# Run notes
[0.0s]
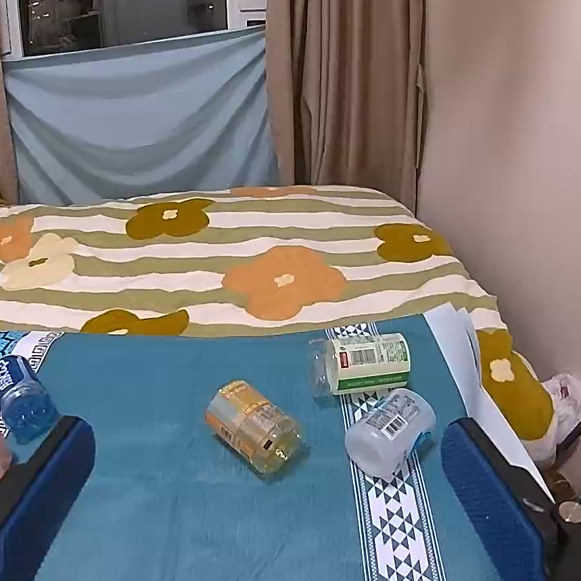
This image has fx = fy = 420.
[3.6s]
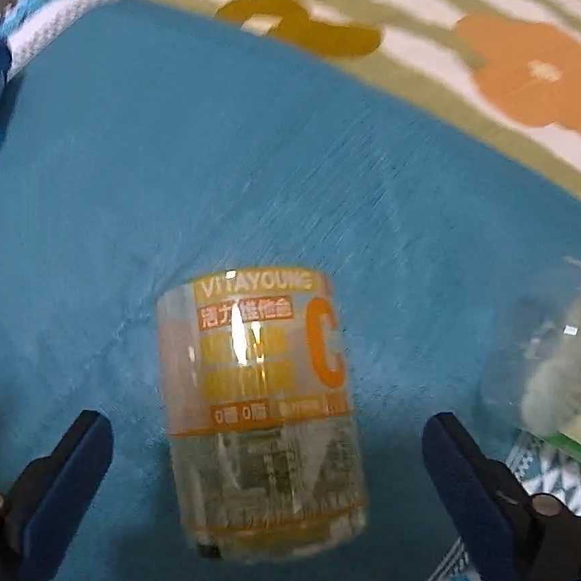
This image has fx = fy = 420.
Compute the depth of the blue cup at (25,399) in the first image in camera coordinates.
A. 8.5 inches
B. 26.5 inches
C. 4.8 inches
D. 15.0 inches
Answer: D.
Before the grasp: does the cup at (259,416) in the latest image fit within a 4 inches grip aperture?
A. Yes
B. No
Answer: A.
